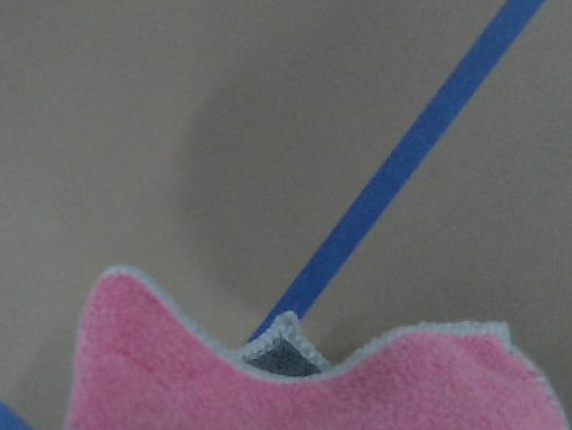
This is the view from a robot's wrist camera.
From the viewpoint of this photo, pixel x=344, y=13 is 23.9 centimeters away.
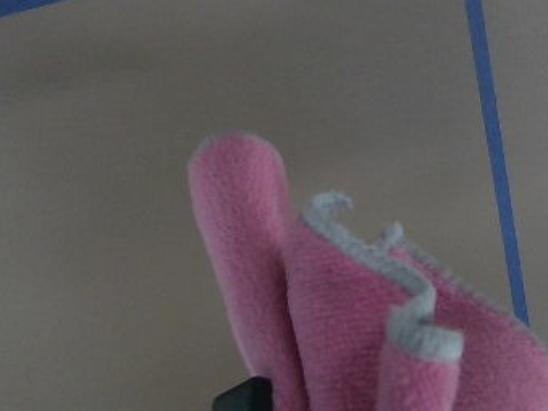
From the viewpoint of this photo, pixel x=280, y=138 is 46.7 centimeters away.
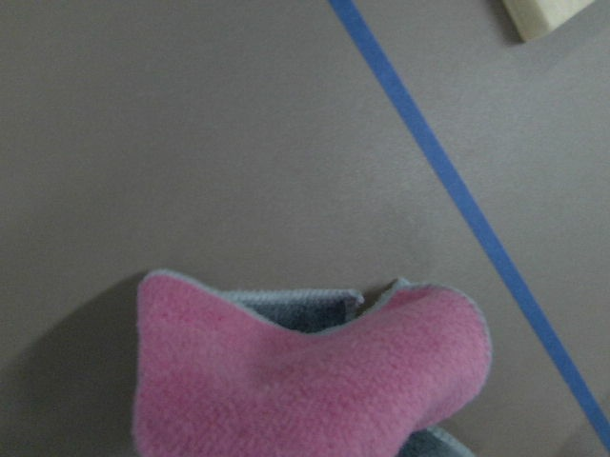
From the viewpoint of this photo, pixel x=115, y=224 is 16.5 centimeters away.
